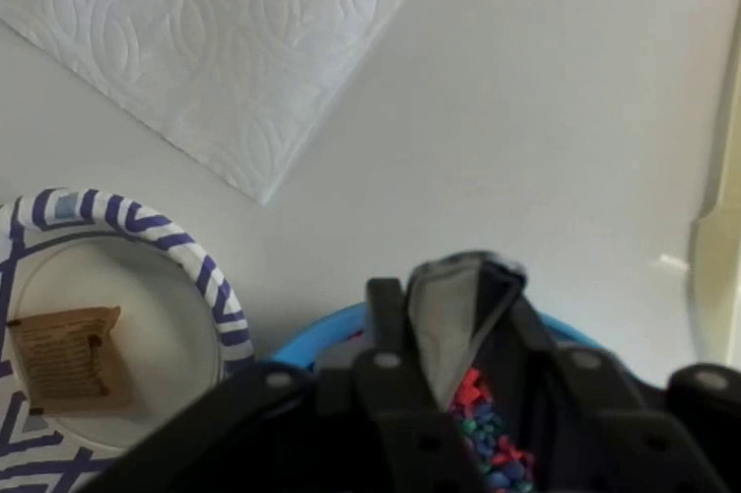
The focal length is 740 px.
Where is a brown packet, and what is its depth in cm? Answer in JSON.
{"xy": [70, 358], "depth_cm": 33.5}
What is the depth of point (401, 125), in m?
0.308
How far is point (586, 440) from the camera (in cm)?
10.5
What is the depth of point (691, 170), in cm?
28.9
